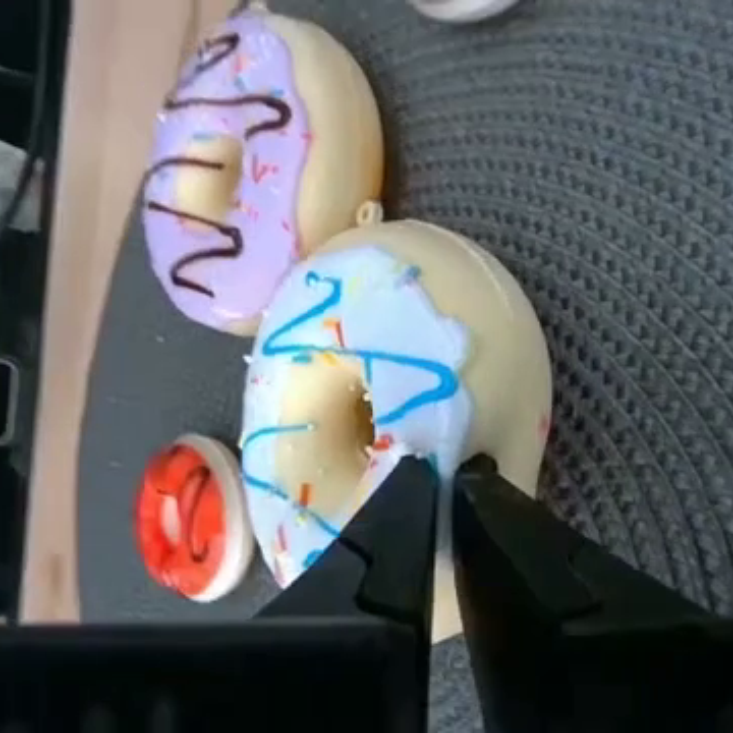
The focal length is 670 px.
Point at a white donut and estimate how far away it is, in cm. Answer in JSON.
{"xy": [398, 373], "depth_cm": 11.5}
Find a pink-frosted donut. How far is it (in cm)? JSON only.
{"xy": [265, 165], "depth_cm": 15.2}
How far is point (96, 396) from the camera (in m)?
0.281
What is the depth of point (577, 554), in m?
0.071
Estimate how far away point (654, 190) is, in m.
0.120
